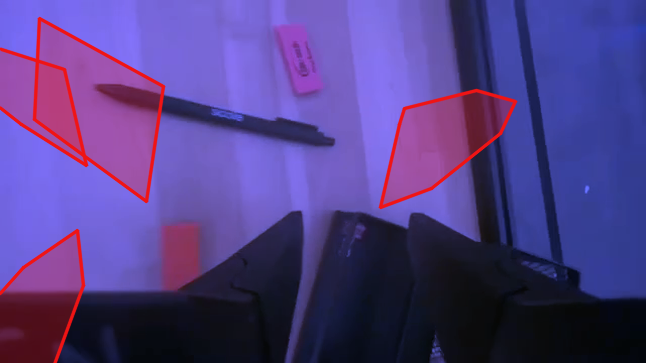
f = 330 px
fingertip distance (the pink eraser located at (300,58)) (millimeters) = 154
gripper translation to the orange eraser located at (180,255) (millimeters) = 94 to the left / 53 down / 67 forward
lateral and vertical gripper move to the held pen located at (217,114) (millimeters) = 74 to the left / 23 up
